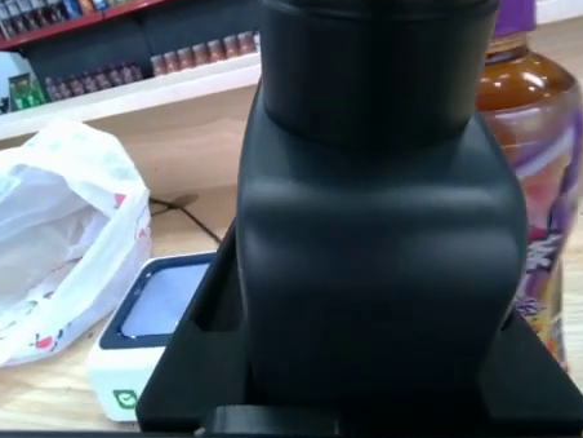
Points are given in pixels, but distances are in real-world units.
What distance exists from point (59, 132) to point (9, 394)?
0.282 meters

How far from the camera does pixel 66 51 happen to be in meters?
2.252

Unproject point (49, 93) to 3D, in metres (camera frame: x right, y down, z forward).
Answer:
(-1.275, -0.661, 2.270)

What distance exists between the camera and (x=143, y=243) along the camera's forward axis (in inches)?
18.46

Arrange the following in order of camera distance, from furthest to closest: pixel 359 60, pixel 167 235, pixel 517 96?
pixel 167 235, pixel 517 96, pixel 359 60

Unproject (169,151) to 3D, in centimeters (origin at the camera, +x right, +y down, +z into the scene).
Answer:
(-19.4, -10.7, 68.0)

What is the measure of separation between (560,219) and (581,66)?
0.420m

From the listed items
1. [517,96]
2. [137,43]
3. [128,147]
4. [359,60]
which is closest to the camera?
[359,60]

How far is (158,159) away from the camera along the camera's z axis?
69.3cm

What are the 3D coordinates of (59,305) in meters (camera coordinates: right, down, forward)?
(-0.213, 0.080, 0.395)

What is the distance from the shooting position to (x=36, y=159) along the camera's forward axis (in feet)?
1.541

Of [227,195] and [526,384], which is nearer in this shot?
[526,384]

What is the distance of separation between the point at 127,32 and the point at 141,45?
8.7 cm

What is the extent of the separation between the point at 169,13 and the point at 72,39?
1.800 feet

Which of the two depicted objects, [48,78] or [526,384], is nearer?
[526,384]

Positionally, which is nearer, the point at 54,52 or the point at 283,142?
the point at 283,142

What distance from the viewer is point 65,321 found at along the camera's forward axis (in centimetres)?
40.2

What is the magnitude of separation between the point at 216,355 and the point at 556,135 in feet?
0.397

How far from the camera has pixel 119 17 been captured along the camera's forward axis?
2.137 meters

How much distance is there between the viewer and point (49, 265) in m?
0.585

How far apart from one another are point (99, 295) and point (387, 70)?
428 millimetres

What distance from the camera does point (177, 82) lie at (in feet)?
1.668

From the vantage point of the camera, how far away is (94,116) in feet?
1.795
